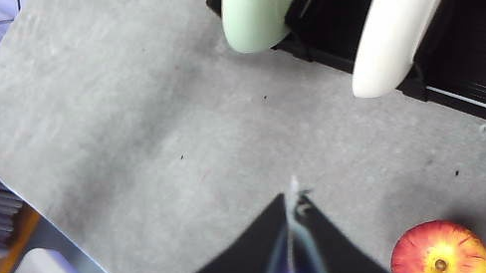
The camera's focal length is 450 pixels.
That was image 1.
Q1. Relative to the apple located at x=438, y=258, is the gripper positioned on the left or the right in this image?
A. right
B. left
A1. B

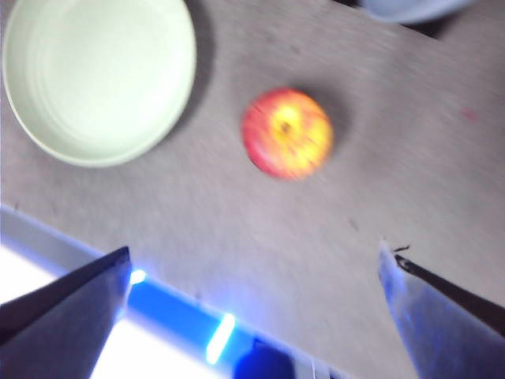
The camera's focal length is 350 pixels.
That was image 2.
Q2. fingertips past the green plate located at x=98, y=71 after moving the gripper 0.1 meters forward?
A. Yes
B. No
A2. B

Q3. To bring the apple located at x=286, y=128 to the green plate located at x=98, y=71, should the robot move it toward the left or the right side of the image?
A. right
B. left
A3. B

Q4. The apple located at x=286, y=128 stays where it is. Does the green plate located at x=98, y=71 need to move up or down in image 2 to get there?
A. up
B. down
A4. B

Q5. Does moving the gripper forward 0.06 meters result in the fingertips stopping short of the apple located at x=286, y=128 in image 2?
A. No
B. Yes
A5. B

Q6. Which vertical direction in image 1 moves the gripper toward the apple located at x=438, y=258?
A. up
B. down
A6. B

